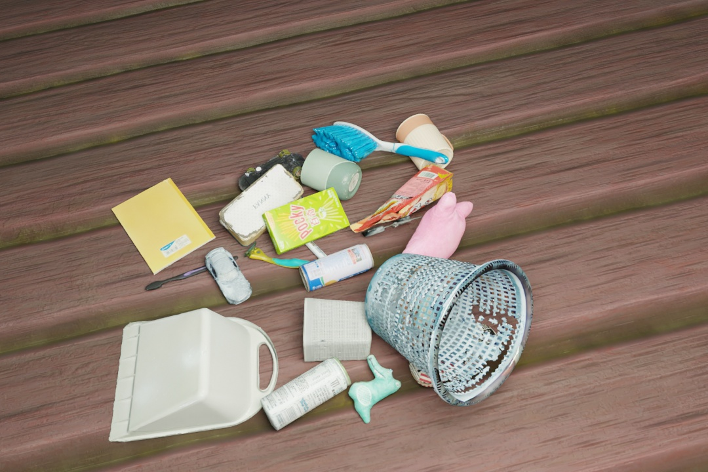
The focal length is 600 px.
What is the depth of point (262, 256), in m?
1.161
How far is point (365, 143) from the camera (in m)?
1.232
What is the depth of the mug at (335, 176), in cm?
126.2
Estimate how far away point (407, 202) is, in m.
1.129
